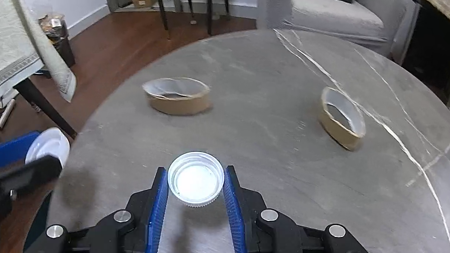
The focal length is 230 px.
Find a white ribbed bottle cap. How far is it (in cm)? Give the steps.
Position in the image: (195, 183)
Opposite edges: (176, 198), (216, 158)
Apparent size = sqrt((216 - 176)^2 + (198 - 158)^2) = 57 px
Real size: about 3.1 cm
Depth = focal length * real size / apparent size = 230 * 3.1 / 57 = 12.5 cm
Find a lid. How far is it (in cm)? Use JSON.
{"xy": [49, 145], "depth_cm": 14.0}
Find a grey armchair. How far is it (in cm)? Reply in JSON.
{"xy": [326, 0], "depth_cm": 86.6}
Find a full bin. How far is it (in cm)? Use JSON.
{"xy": [56, 35], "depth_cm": 129.6}
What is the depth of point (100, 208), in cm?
15.5
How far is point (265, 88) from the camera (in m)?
0.231
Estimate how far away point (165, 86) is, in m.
0.228
